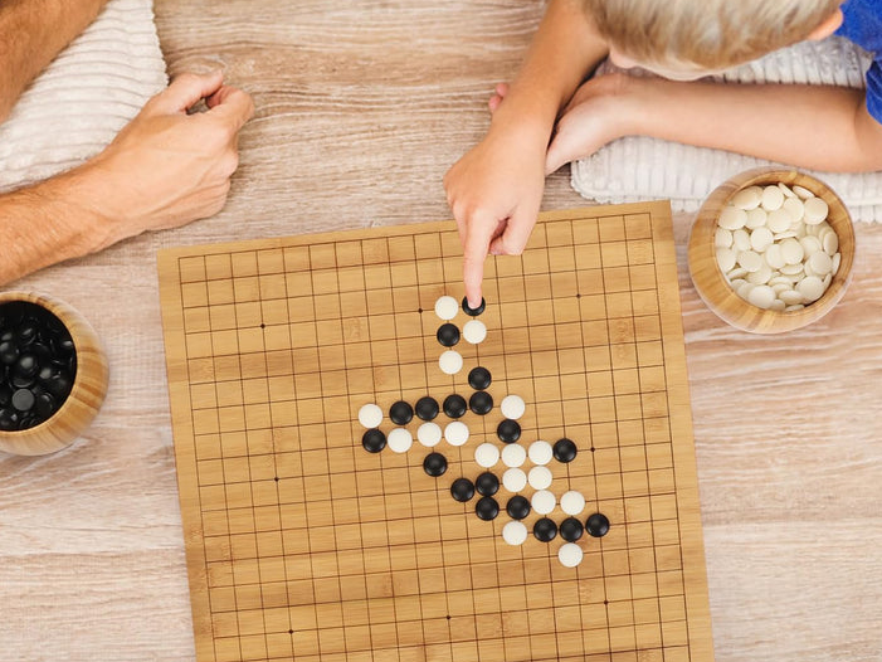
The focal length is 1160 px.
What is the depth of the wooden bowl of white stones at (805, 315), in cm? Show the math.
Edges: (687, 251), (855, 251)
Real span ≈ 16.2 cm
Span in the image = 855 - 687 = 168 px
Distance from the camera = focal length × real span / span in the image = 1160 × 16.2 / 168 = 111.9 cm
